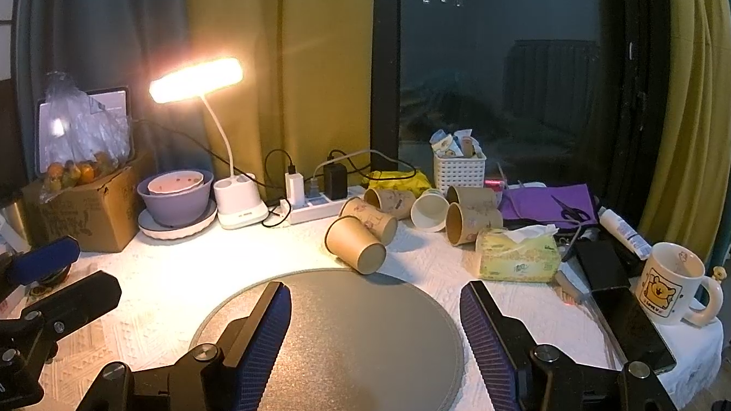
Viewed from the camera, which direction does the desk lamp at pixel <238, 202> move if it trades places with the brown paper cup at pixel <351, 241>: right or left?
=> right
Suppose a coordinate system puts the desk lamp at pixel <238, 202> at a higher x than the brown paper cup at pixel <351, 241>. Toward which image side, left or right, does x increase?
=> left
